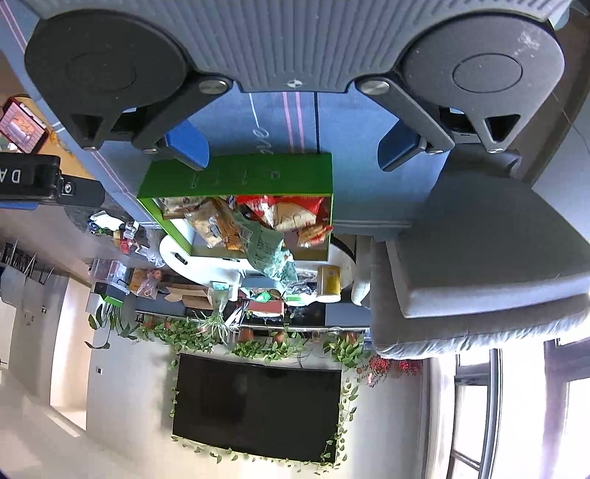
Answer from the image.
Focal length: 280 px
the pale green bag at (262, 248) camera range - 33 cm
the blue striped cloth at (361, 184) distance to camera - 35 cm
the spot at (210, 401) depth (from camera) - 195 cm
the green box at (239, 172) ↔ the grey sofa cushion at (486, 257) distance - 40 cm
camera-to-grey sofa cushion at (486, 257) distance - 37 cm
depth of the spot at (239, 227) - 34 cm
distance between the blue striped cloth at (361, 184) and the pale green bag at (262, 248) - 15 cm
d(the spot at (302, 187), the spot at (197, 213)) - 14 cm
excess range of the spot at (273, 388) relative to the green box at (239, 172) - 166 cm
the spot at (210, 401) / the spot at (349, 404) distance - 115 cm
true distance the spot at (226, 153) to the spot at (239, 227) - 9 cm
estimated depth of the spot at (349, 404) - 182 cm
